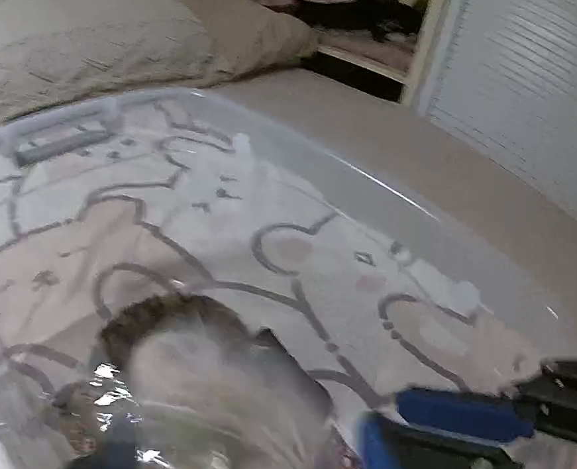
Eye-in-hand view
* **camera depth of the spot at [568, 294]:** 0.588 m.
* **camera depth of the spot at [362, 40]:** 1.187 m.
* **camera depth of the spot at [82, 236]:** 0.467 m.
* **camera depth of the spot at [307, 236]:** 0.542 m.
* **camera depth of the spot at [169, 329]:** 0.354 m.
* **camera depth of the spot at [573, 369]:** 0.136 m.
